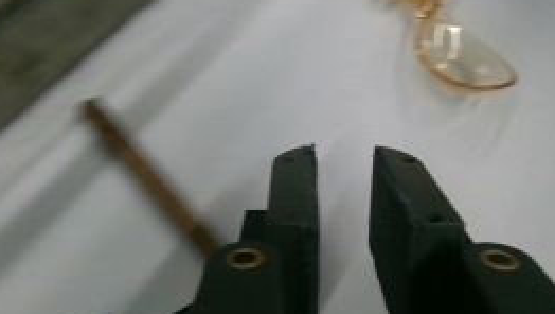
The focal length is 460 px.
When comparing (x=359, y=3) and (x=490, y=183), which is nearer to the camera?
(x=490, y=183)

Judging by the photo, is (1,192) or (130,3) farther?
(130,3)

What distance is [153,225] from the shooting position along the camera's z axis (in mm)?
124

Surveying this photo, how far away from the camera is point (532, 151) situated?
14.3 cm

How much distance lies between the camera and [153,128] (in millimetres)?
136

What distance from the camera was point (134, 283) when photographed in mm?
117

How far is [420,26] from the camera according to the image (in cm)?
16.1

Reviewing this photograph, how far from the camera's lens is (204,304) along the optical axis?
0.061m

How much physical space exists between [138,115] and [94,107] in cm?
1.3

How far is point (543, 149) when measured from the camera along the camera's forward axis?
0.471 feet

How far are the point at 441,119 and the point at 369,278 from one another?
5.8 centimetres

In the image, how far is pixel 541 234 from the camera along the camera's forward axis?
0.429 ft

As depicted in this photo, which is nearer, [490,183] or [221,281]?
[221,281]

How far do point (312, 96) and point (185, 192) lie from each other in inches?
1.95

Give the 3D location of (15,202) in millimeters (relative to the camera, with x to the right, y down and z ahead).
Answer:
(-68, 12, 124)

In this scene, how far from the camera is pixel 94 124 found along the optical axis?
0.444 ft

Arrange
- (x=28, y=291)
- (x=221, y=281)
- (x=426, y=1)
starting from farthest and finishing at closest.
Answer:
(x=426, y=1) > (x=28, y=291) > (x=221, y=281)

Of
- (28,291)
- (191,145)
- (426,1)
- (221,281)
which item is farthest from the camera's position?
(426,1)

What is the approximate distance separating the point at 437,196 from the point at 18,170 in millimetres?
109

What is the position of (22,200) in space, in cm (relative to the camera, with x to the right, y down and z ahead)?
(-6.7, 1.1, 12.4)

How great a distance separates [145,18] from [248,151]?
0.195ft

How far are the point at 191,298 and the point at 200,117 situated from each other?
0.052m

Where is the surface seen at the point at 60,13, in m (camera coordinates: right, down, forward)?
(-0.062, -0.041, 0.134)
